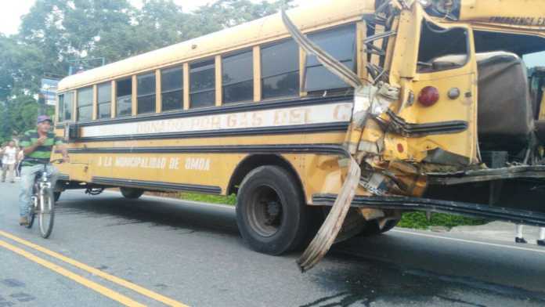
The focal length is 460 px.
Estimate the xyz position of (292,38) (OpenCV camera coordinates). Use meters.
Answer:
(0.22, -1.27, 5.14)

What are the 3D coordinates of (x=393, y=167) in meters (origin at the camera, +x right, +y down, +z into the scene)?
(1.10, 0.12, 4.21)

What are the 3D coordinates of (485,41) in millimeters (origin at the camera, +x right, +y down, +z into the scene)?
(2211, -1169, 4828)

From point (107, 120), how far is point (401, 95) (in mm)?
5459

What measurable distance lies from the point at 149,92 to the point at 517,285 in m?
5.43

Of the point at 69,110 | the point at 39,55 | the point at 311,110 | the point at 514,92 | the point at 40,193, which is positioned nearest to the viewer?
the point at 514,92

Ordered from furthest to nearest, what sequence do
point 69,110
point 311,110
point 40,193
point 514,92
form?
point 69,110 → point 40,193 → point 311,110 → point 514,92

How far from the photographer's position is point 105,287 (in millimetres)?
3984

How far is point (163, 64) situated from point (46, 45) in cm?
3136

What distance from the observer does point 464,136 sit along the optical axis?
4.04 meters

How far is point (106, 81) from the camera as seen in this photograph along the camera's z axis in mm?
7949

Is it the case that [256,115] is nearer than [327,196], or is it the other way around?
[327,196]

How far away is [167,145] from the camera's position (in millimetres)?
6734

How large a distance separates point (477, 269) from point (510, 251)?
1.32 m

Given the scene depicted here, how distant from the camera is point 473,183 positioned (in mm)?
4109

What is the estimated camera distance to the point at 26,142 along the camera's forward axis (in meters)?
6.40

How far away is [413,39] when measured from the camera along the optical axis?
4266mm

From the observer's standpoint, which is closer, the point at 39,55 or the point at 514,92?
the point at 514,92

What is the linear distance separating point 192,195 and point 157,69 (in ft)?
17.6

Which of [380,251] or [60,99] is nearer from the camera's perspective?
[380,251]

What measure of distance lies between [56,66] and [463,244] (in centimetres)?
3277

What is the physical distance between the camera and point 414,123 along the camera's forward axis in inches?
169

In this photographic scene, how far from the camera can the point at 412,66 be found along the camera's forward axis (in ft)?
14.0
